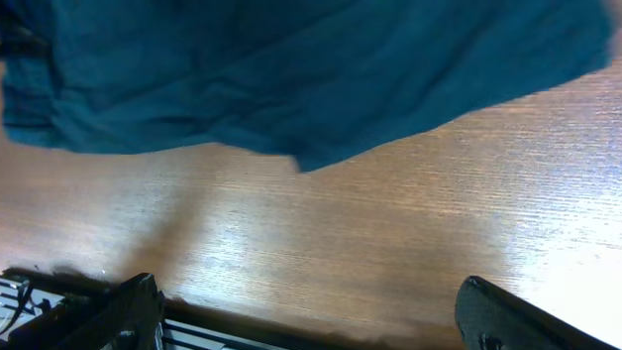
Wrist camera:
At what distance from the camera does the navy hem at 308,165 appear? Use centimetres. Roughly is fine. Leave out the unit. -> 28
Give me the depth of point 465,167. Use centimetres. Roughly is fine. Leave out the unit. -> 24
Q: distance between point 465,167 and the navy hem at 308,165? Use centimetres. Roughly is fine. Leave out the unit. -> 12
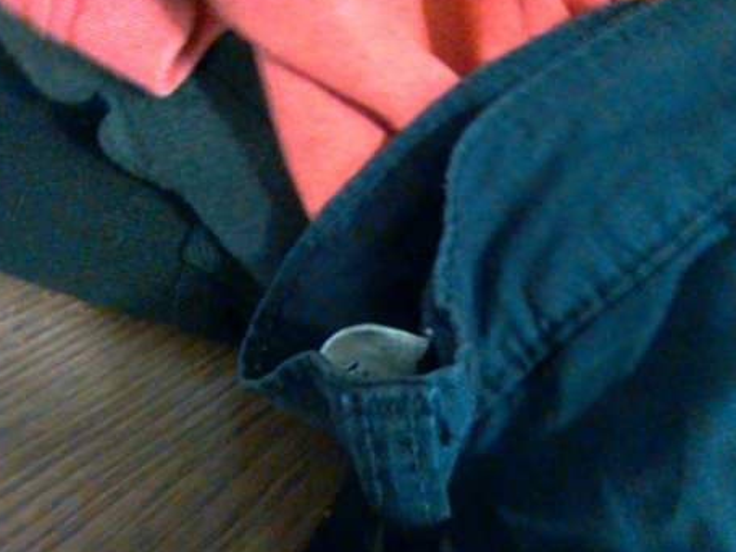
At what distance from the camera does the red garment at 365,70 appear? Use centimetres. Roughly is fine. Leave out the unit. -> 9
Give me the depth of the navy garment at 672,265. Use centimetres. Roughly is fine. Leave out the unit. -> 9
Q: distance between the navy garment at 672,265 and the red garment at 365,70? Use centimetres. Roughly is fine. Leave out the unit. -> 6
